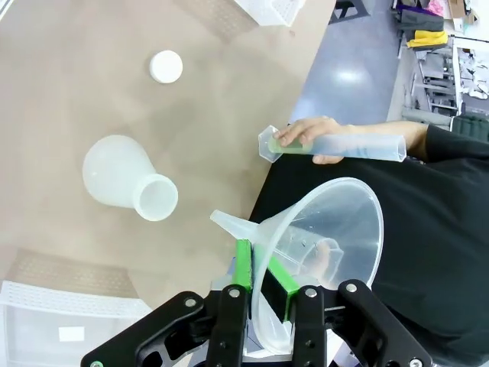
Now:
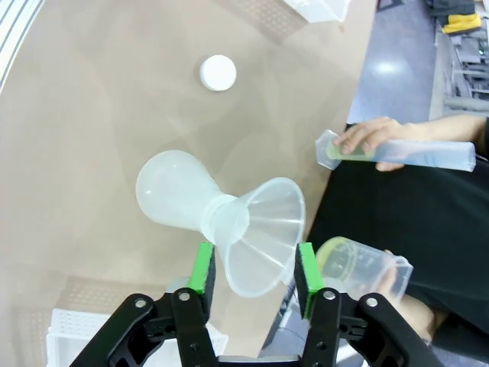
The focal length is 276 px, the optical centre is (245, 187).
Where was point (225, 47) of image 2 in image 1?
[175, 44]
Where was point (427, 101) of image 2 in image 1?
[384, 111]
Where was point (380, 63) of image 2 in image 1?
[339, 71]
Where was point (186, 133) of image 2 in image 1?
[132, 120]
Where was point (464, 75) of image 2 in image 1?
[425, 89]
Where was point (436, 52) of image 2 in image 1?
[399, 65]
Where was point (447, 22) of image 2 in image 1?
[413, 37]
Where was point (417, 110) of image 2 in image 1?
[373, 118]
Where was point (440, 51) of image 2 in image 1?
[403, 64]
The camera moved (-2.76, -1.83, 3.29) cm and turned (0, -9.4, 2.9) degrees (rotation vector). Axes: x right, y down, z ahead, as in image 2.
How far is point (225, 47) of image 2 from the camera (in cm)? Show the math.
In image 1: (175, 44)
Lens distortion: too large to triangulate
Estimated depth ≈ 38.1 cm
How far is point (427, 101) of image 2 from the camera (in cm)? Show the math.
In image 1: (384, 111)
Lens distortion: too large to triangulate
Estimated depth ≈ 298.8 cm
